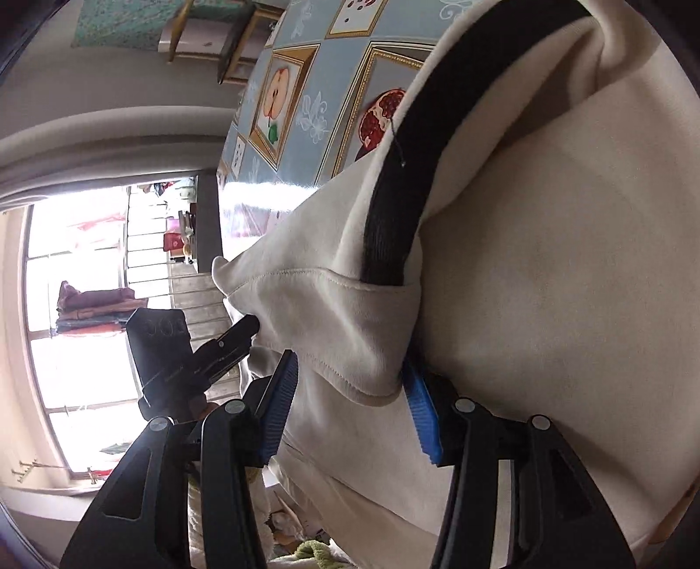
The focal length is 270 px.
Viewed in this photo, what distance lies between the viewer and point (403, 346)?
10.5 centimetres

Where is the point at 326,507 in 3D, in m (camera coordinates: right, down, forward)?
(-0.021, 0.222, 0.208)

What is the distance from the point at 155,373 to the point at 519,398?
30.0cm

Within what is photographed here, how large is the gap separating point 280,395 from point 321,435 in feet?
0.419

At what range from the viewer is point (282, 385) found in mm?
95

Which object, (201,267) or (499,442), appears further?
(201,267)

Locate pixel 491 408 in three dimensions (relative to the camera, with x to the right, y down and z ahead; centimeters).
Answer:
(5.7, 4.6, 8.8)

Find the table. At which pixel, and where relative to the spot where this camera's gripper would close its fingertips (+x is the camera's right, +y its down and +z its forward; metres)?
(306, 114), offset (-0.034, -0.180, 0.056)

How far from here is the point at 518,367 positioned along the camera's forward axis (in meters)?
0.078

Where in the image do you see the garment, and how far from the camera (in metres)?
(547, 263), 0.067 metres

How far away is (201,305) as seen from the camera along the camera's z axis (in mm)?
2293

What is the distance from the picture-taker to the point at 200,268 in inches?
53.48

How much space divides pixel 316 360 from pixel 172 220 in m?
1.648

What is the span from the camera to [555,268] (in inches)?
2.53

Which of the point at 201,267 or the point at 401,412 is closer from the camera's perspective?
the point at 401,412

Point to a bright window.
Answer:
[80,370]

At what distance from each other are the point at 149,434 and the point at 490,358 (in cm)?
12.2

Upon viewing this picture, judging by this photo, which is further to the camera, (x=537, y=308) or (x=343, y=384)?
(x=343, y=384)

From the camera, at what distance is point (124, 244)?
5.986 feet

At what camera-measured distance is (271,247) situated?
0.553 ft
